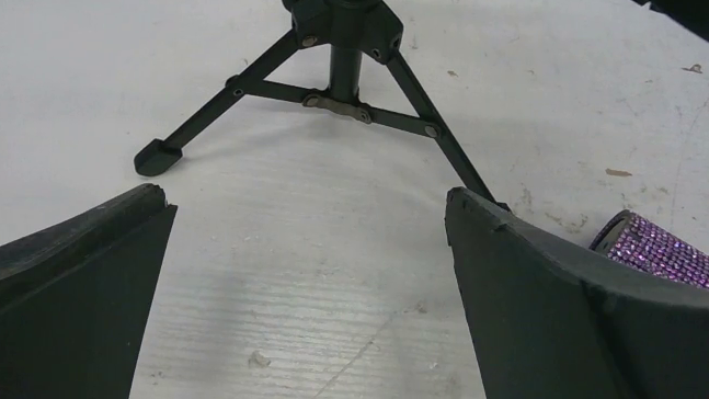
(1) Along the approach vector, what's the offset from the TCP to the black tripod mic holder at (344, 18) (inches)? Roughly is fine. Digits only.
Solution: 3
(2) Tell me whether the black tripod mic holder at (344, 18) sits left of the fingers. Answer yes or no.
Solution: no
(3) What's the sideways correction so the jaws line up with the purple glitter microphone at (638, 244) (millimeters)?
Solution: right 131
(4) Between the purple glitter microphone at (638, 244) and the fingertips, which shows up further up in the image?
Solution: the fingertips
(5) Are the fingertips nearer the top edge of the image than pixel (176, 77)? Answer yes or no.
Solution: no
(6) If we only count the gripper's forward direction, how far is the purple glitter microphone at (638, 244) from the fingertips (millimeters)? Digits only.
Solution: 6
